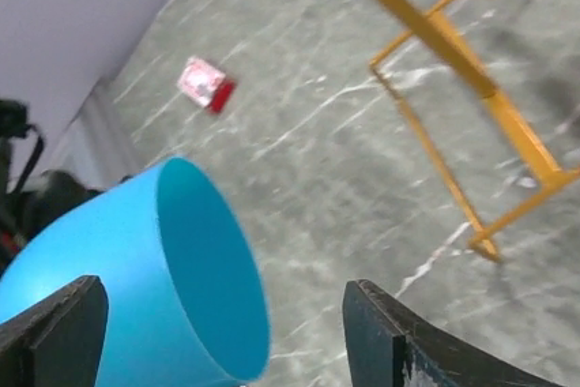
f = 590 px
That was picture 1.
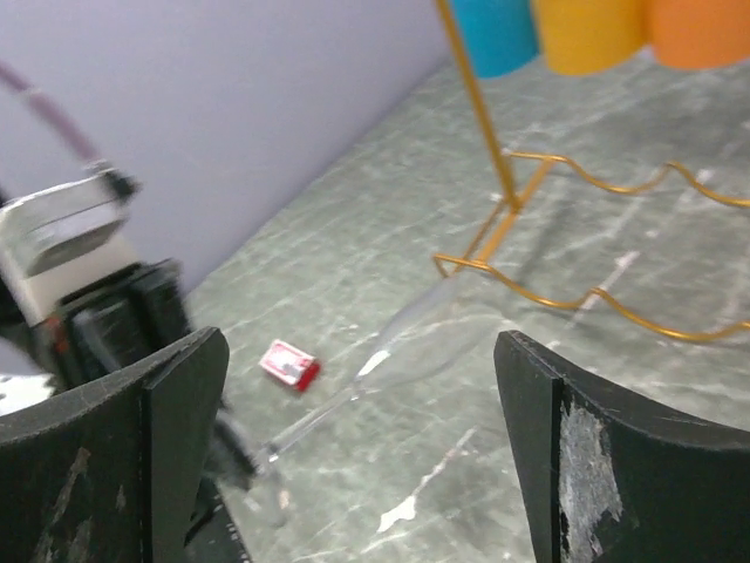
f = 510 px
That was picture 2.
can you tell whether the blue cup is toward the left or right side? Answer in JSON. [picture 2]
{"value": "right"}
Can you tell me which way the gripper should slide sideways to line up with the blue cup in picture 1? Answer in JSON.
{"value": "left"}
